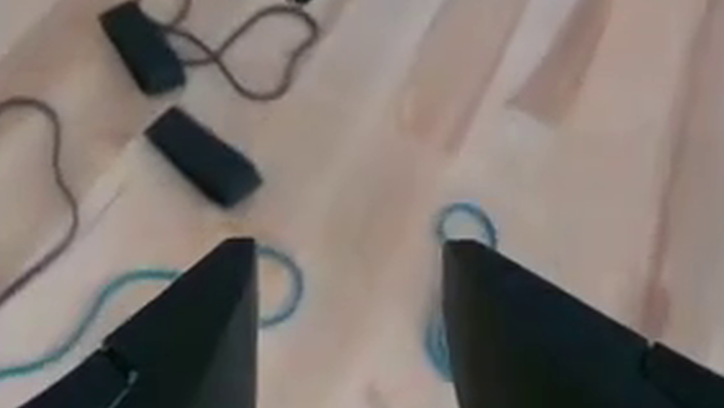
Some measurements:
**From the camera, how far is point (116, 386)? I need it in m.**
approximately 0.067 m

**Say the depth of point (335, 278). I need it in m.**
approximately 0.351 m

**Please verify whether the lens is less than 0.8 m from point (50, 80). Return a boolean.**
true

**Give me the direct distance from point (299, 370) to point (335, 278). I need it in m.**
approximately 0.044 m

**distance from camera to point (19, 150)? I need it in m.**
approximately 0.350 m

**farther from camera: point (299, 370) or point (381, 160)?**
point (381, 160)

